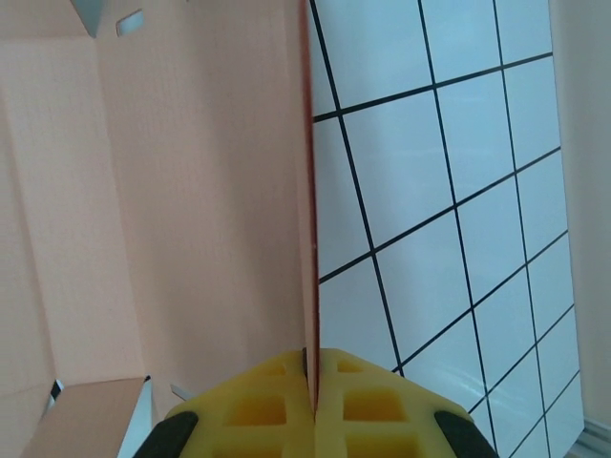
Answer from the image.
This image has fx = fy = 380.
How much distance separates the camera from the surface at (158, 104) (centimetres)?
Somewhere near 16.6 cm.
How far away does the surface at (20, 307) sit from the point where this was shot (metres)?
Roughly 0.160 m.
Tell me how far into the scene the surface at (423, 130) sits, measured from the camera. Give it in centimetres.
Approximately 29.2 cm.
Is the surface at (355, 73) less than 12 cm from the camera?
nope
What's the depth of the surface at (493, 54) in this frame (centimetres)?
33.4 cm, roughly.
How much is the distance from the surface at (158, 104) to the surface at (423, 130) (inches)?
The distance is about 8.0 in.
